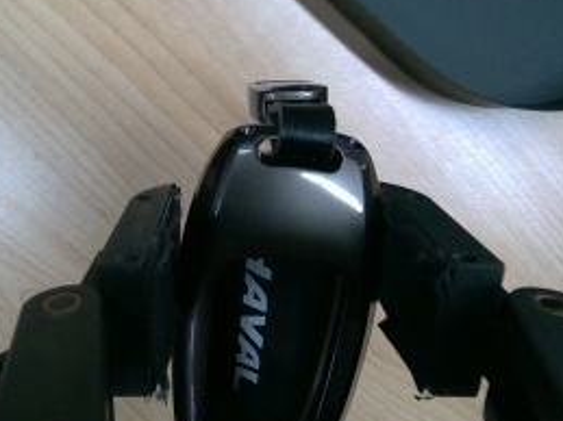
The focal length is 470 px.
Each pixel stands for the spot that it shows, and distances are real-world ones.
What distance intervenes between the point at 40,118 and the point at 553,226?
0.782 ft

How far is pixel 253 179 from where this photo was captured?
0.085 metres

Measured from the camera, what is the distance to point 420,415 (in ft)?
0.802

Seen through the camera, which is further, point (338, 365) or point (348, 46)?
point (348, 46)

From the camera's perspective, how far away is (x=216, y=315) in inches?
3.52

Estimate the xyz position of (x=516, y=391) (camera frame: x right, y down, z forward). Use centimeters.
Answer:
(3.1, 2.4, 6.8)

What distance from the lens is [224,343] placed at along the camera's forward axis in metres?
0.091

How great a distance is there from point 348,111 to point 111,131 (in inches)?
4.19

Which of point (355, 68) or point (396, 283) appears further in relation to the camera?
point (355, 68)

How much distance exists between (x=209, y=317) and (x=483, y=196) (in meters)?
0.170

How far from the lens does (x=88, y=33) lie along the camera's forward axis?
0.649ft

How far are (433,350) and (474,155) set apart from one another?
0.524ft

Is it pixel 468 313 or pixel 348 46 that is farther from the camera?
pixel 348 46

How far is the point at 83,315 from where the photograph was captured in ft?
0.211

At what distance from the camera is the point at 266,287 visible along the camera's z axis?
88 millimetres

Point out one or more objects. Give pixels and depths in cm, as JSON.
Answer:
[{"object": "glossy black car key fob", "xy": [274, 300], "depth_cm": 8.9}]

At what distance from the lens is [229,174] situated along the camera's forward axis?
0.279 ft

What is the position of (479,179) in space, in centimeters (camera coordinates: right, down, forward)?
(8.8, -1.4, 22.0)
